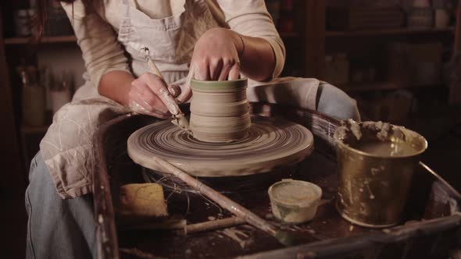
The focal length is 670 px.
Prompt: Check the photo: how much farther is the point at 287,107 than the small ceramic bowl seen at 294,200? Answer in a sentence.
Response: Relative to the camera, the point at 287,107 is deeper than the small ceramic bowl seen at 294,200 by 16.8 in.

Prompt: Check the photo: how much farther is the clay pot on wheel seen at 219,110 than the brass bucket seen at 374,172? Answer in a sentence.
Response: Relative to the camera, the clay pot on wheel seen at 219,110 is deeper than the brass bucket seen at 374,172 by 9.1 in.

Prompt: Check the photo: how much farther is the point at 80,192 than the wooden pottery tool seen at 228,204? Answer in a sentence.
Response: Relative to the camera, the point at 80,192 is deeper than the wooden pottery tool seen at 228,204 by 8.0 in.

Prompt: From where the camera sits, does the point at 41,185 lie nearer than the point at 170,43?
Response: yes

